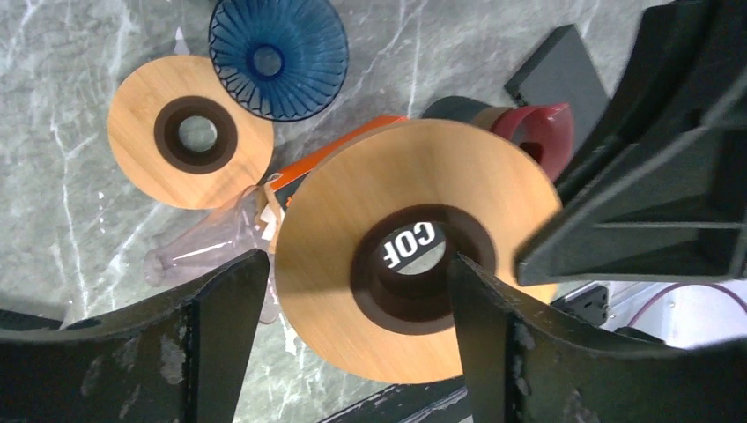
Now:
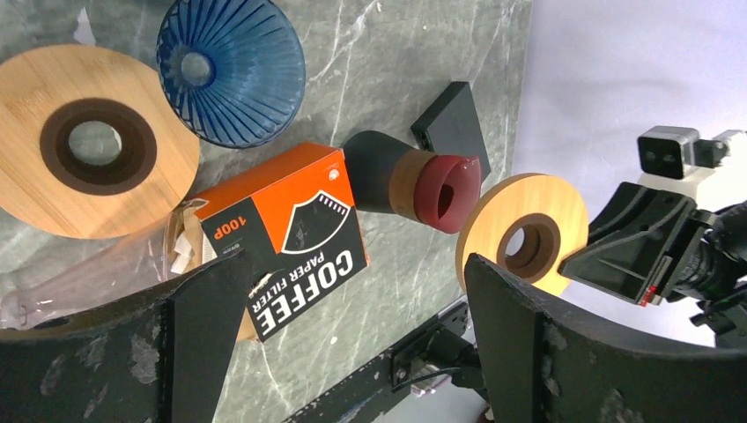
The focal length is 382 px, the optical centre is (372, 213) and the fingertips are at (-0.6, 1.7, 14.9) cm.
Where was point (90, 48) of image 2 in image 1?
[179, 57]
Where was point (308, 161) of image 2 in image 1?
[370, 131]
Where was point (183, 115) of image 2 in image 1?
[240, 97]
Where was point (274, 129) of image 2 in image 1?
[325, 100]
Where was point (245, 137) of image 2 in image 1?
[298, 111]
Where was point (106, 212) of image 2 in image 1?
[204, 188]
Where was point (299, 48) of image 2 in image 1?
[338, 22]
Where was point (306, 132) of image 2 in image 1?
[380, 106]
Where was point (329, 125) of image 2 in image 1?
[404, 96]
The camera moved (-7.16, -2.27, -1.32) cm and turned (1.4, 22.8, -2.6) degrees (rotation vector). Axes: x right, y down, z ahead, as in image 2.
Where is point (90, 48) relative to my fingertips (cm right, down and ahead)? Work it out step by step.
In image 1: (179, 57)
Lens distortion: small
Without the rotation = (179, 57) rotated by (-1.4, -22.8, 2.6) degrees = (-60, -3)
Parallax in x = -60 - 90 = -150 px
Pixels from centre = -60 - 372 = -432 px
Depth = (focal length * move right - pixels from centre * move ahead) / parallax = (382 * (-7.16) - (-432) * (-1.32)) / (-150) = (-2735.12 - 570.24) / (-150) = -3305.36 / (-150) = 22.0 cm
Right of the camera ~ -16.5 cm
Down from the camera ~ -9.7 cm
Offset = (right, down, depth) - fingertips = (-16.5, -9.7, 22.0) - (-0.6, 1.7, 14.9) = (-15.9, -11.4, 7.1) cm
Is that point where the fingertips would close? no
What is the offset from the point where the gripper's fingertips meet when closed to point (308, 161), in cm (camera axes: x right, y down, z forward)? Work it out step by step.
In image 1: (370, 131)
Lens distortion: small
Without the rotation = (370, 131) rotated by (-1.4, -22.8, 2.6) degrees = (214, 131)
Parallax in x = 214 - 308 = -94 px
Pixels from centre = 214 - 372 = -158 px
Depth = (focal length * move right - pixels from centre * move ahead) / parallax = (382 * (-7.16) - (-158) * (-1.32)) / (-94) = (-2735.12 - 208.56) / (-94) = -2943.68 / (-94) = 31.3 cm
Right of the camera = (x - centre x) * depth / focal length = (308 - 372) * 31.3 / 382 = -5.2 cm
Down from the camera = (y - centre y) * depth / focal length = (161 - 213) * 31.3 / 382 = -4.3 cm
Offset = (right, down, depth) - fingertips = (-5.2, -4.3, 31.3) - (-0.6, 1.7, 14.9) = (-4.6, -6.0, 16.4) cm
Is that point where the fingertips would close? no
